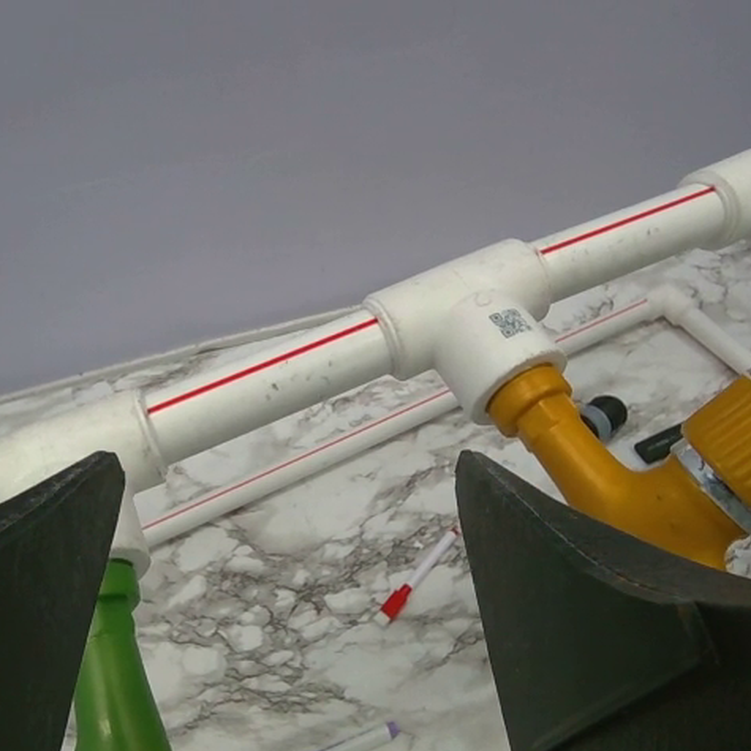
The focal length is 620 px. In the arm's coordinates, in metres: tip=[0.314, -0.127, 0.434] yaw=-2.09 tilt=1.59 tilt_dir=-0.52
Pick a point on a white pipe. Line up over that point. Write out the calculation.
White pipe: pixel (236, 399)
Spot straight below the gripper: below the image
Error right in the image ~ -0.021 m
Error up in the image ~ 0.047 m
Image right, in the arm's axes = (cos(yaw), sin(yaw)) = (cos(-2.09), sin(-2.09)) = (-0.496, -0.868)
Image up, in the arm's axes = (-sin(yaw), cos(yaw)) = (0.868, -0.496)
Move = error right * image right + error up * image up = -0.021 * (-0.496, -0.868) + 0.047 * (0.868, -0.496) = (0.051, -0.005) m
New position = tip + move = (0.314, -0.127) + (0.051, -0.005) = (0.365, -0.132) m
Length of the move = sqrt(0.051**2 + (-0.005)**2) = 0.051 m
Lined up already (within 0.02 m)? 0.051 >= 0.02, so no
